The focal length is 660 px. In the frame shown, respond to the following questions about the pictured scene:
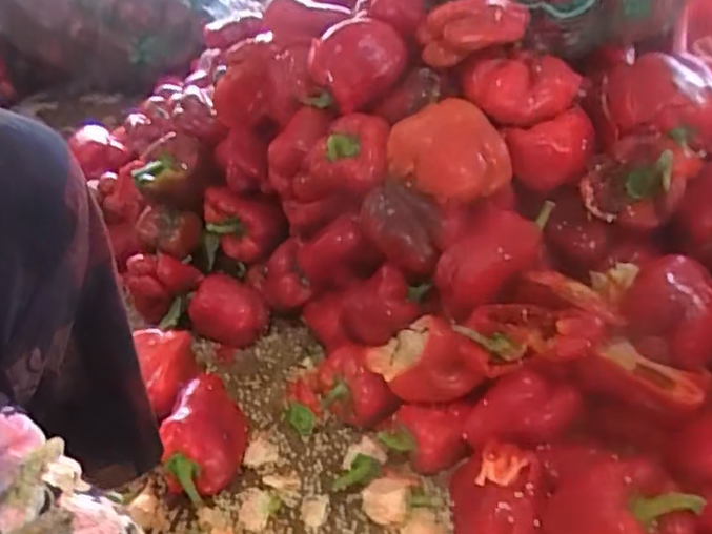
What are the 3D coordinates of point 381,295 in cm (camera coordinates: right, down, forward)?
(2.6, 3.0, 68.2)

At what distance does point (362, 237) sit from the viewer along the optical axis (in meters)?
0.739

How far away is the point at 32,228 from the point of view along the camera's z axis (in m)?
0.359

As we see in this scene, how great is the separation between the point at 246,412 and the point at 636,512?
0.424 meters

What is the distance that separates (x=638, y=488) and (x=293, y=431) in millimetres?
354

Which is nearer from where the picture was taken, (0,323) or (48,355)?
(0,323)

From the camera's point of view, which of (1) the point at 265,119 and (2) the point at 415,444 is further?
(1) the point at 265,119

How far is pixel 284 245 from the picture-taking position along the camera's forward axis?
32.52 inches

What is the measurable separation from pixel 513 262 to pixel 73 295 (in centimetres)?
39.4

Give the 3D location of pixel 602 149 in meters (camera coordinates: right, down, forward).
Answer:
(0.272, -0.129, 0.729)

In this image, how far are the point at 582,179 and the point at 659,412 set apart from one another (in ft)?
0.852

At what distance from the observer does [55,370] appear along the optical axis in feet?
1.452

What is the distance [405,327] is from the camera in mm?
682

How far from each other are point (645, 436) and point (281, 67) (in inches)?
23.04

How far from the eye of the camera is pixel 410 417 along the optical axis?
657mm

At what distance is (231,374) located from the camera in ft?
2.647

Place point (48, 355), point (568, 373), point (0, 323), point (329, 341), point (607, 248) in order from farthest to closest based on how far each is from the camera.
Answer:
point (329, 341) → point (607, 248) → point (568, 373) → point (48, 355) → point (0, 323)

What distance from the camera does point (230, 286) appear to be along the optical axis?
33.20 inches

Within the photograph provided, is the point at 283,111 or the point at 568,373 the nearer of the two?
the point at 568,373

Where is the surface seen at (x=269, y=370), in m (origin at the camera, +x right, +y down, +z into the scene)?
(-0.106, 0.127, 0.809)

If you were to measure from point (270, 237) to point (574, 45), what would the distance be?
47.3 cm

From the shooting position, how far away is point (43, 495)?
29.6 centimetres

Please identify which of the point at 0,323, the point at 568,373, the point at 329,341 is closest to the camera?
the point at 0,323
